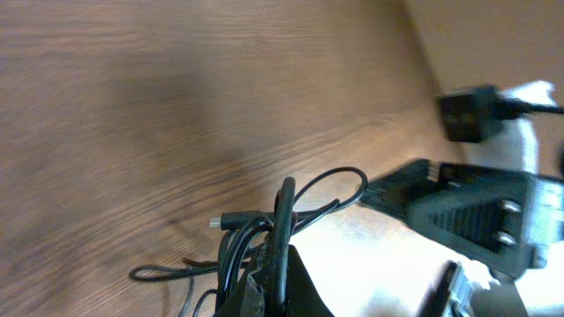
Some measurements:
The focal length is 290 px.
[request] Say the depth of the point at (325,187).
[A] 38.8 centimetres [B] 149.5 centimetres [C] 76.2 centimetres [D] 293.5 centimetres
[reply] [A]
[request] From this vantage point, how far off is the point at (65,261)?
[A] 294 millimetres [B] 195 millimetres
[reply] [B]
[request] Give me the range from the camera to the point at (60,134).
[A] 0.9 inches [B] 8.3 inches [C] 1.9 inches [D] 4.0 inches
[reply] [B]
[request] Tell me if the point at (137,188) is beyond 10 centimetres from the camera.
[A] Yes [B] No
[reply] [A]
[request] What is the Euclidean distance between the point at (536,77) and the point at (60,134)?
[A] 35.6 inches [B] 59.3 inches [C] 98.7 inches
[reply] [A]
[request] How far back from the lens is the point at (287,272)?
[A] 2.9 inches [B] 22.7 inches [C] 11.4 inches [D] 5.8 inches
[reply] [A]
